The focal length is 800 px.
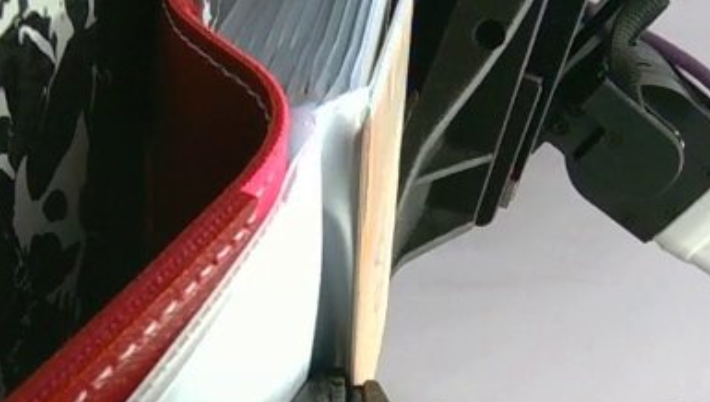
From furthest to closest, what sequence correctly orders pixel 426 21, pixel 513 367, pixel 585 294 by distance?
pixel 513 367
pixel 585 294
pixel 426 21

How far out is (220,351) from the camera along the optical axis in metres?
0.10

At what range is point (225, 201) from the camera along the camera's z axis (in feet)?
0.32

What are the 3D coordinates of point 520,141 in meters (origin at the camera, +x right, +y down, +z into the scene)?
(0.052, -0.018, 0.255)

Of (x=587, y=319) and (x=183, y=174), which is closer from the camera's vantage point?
(x=183, y=174)

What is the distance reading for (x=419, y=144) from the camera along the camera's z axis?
23.5cm

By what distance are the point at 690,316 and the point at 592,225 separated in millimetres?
135

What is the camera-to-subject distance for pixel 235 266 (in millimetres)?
98

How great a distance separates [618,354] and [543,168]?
8.47 inches

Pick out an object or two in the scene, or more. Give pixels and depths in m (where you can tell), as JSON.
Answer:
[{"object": "red holder", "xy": [201, 181]}, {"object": "orange card", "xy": [377, 216], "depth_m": 0.142}]

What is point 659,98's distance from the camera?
1.059ft

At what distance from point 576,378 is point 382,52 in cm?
69.8

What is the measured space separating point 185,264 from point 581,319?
0.70m

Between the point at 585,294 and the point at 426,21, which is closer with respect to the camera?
the point at 426,21

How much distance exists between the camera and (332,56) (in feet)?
0.45

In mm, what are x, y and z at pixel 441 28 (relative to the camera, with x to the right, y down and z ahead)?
(25, -48, 233)

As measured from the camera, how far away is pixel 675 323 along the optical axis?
728 mm

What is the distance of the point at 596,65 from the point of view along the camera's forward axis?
0.31 m
